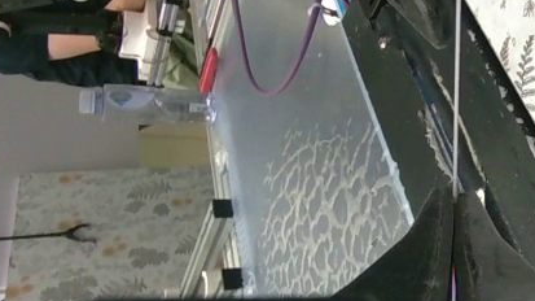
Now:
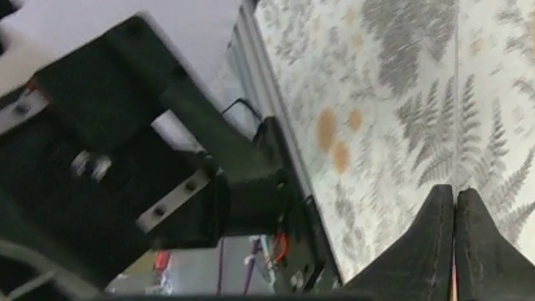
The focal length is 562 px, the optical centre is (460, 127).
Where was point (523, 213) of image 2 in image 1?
out of view
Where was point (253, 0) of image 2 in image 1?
out of view
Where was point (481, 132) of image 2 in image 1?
out of view
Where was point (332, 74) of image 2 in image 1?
out of view
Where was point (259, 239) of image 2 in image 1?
out of view
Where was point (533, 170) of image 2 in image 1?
out of view
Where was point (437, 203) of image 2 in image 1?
on the gripper
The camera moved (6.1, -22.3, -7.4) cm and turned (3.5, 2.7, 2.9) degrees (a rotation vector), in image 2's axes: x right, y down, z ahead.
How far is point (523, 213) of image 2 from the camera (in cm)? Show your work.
Same point in image 1: out of view, so can't triangulate
Depth by eye: about 31.5 cm
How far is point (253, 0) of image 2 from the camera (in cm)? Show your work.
Same point in image 1: out of view, so can't triangulate
Depth by eye: about 72.7 cm
